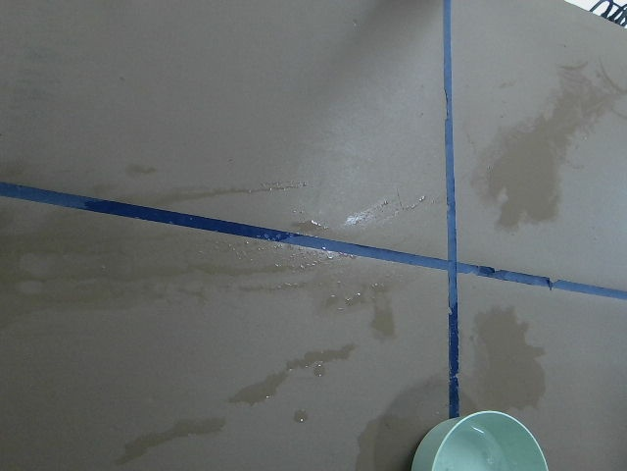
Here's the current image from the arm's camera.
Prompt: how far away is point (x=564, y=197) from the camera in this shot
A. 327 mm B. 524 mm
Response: B

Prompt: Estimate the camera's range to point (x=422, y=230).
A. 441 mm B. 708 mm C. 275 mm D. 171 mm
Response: A

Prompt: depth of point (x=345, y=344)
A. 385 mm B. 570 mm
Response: A

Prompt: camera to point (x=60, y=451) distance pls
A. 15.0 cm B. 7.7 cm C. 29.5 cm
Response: C

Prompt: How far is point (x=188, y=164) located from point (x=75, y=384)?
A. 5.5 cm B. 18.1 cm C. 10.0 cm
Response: B

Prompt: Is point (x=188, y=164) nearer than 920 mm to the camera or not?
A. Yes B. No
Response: A

